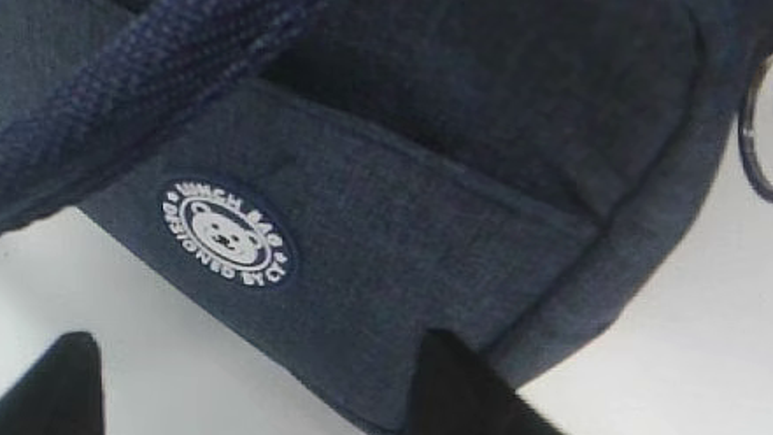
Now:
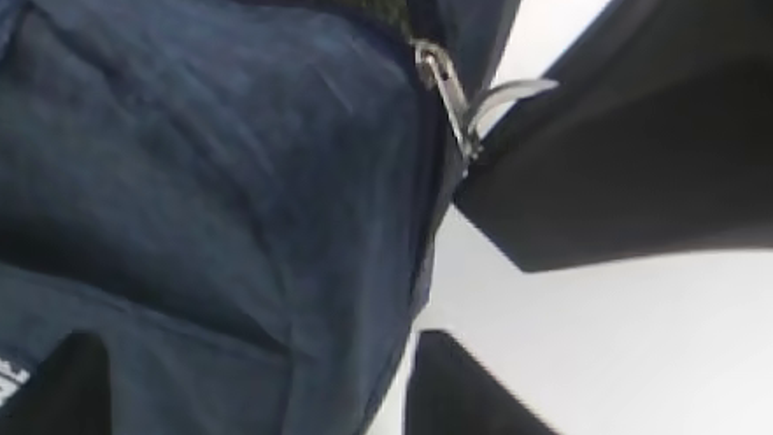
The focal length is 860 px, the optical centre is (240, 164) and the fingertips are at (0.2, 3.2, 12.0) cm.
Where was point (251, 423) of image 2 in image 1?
[513, 292]
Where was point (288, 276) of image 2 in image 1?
[685, 139]
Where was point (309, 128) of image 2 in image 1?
out of view
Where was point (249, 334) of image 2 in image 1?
[559, 200]
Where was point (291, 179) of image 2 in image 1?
[741, 30]
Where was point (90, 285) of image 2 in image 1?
[383, 127]
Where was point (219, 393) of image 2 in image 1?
[495, 258]
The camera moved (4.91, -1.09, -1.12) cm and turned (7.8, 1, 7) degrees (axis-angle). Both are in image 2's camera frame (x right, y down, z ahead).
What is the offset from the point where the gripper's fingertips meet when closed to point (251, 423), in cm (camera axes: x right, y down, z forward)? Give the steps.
Match in image 1: (513, 292)
Lens distortion: small
With the camera's turn undone = (513, 292) rotated by (-7.8, -1, -7) degrees = (525, 379)
Shift in x = 525 - 251 = 274 px
Pixels from centre = 525 - 240 = 285 px
Depth = (focal length · move right - pixels from centre · move ahead) / shift = (860 · 4.91 - 285 · (-1.12)) / 274 = (4222.6 - (-319.2)) / 274 = 4541.8 / 274 = 16.6 cm
Right of the camera = (x - centre x) · depth / focal length = (251 - 240) · 16.6 / 860 = 0.2 cm
Down from the camera = (y - centre y) · depth / focal length = (423 - 164) · 16.6 / 860 = 5.0 cm
From the fingertips = (right, down, depth) - fingertips = (0.2, 5.0, 16.6) - (0.2, 3.2, 12.0) = (0.0, 1.8, 4.6) cm
Between the fingers? no
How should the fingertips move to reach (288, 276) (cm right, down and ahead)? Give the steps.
Match in image 1: (685, 139)
Lens distortion: small
With the camera's turn undone = (685, 139) rotated by (-7.8, -1, -7) degrees = (667, 203)
Shift in x = 667 - 288 = 379 px
Pixels from centre = 667 - 240 = 427 px
Depth = (focal length · move right - pixels from centre · move ahead) / shift = (860 · 4.91 - 427 · (-1.12)) / 379 = (4222.6 - (-478.24)) / 379 = 4700.84 / 379 = 12.4 cm
Right of the camera = (x - centre x) · depth / focal length = (288 - 240) · 12.4 / 860 = 0.7 cm
Down from the camera = (y - centre y) · depth / focal length = (276 - 164) · 12.4 / 860 = 1.6 cm
From the fingertips = (right, down, depth) - fingertips = (0.7, 1.6, 12.4) - (0.2, 3.2, 12.0) = (0.5, -1.6, 0.4) cm
Between the fingers? maybe
